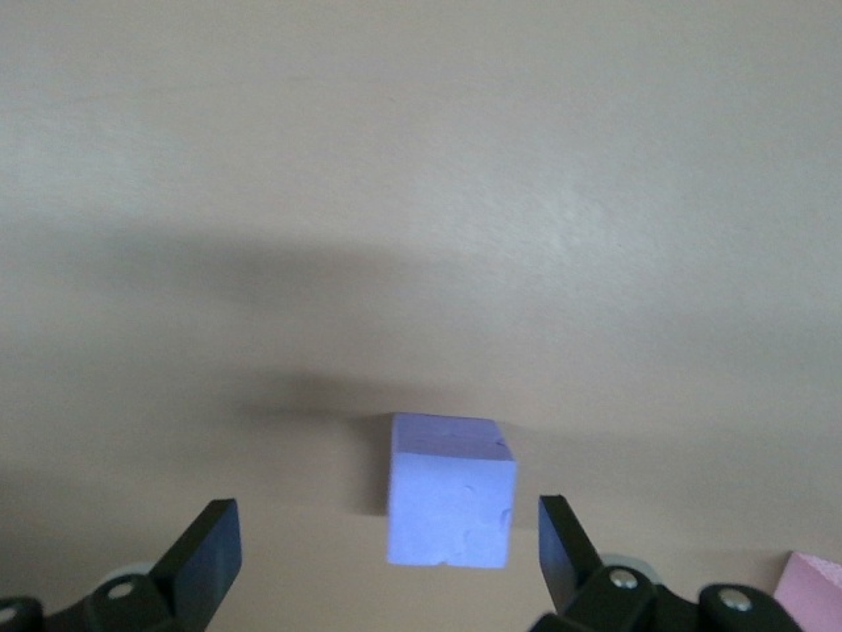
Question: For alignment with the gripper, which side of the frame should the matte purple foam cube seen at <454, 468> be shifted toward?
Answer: left

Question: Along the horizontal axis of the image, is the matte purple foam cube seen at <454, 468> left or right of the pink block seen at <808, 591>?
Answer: left

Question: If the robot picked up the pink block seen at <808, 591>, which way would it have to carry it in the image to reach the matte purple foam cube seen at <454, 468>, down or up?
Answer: up

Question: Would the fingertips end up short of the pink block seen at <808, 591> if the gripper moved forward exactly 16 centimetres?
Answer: nope

